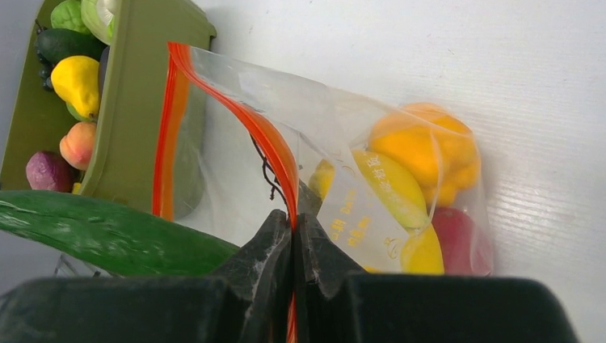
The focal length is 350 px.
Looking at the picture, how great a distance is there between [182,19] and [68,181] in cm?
28.4

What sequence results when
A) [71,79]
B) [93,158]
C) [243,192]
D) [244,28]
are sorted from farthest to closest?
[244,28], [71,79], [243,192], [93,158]

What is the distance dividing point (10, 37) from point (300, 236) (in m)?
0.66

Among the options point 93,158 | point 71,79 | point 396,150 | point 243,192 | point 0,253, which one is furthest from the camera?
point 0,253

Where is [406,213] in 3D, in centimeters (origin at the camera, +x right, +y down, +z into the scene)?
(6.4, 2.6, 21.7)

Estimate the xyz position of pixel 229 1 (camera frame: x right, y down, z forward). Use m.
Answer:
(-0.118, -0.273, 0.558)

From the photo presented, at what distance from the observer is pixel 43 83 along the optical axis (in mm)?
503

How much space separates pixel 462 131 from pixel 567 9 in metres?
0.15

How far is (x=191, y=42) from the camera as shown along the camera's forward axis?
49.8cm

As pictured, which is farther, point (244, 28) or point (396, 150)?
point (244, 28)

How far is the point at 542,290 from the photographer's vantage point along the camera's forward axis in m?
0.03

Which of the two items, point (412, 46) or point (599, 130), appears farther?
point (412, 46)

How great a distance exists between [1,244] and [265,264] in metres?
0.74

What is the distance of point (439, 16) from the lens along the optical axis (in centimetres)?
35.7

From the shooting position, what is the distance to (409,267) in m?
0.19

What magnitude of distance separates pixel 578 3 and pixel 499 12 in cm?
5.7

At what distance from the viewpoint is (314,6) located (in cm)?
45.6

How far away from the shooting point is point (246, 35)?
51.6cm

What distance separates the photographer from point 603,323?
24.1cm

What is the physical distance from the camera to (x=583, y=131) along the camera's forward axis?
0.890 feet

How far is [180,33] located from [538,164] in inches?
17.67

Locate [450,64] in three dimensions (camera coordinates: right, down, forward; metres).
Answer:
(0.143, -0.104, 0.341)

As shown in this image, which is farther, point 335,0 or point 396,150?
point 335,0
